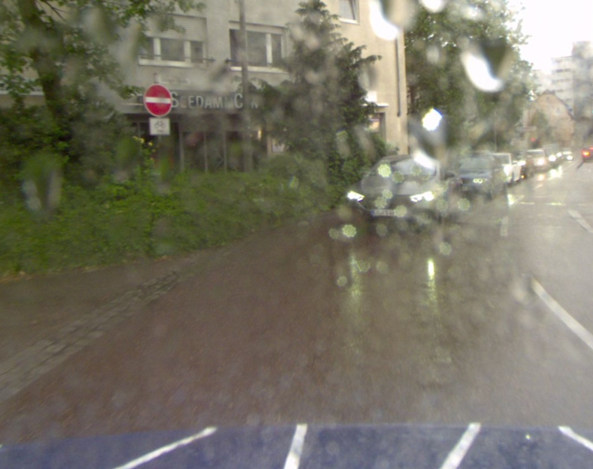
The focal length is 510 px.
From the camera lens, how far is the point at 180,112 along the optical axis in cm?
1504

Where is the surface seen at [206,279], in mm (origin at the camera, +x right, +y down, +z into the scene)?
(-1244, 592, 7251)

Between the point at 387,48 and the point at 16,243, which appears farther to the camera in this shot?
the point at 387,48

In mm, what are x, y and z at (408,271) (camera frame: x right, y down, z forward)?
(1582, 492, 7337)

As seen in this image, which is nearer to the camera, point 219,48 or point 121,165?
point 121,165

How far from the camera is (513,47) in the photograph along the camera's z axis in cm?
3489

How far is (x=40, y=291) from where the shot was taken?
23.7ft

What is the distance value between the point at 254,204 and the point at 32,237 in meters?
3.94

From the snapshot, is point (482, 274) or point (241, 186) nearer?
point (482, 274)

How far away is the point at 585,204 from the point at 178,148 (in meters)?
13.4

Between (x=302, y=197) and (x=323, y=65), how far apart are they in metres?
3.50

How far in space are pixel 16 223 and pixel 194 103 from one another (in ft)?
26.6

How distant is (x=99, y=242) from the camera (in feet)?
26.2

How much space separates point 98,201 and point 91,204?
14cm

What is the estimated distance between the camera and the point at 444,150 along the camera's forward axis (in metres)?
26.2

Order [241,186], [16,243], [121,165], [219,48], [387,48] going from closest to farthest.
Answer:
[16,243] < [121,165] < [241,186] < [219,48] < [387,48]

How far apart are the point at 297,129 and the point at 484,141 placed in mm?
33297

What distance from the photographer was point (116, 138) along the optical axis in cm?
945

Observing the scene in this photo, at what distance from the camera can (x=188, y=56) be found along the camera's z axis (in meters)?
15.1

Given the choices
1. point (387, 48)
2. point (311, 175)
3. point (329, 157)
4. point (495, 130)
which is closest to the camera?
point (311, 175)

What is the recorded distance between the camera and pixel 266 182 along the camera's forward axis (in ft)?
38.2

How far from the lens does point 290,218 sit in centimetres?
1082

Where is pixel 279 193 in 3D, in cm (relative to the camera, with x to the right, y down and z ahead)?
(-37, -89, 1093)
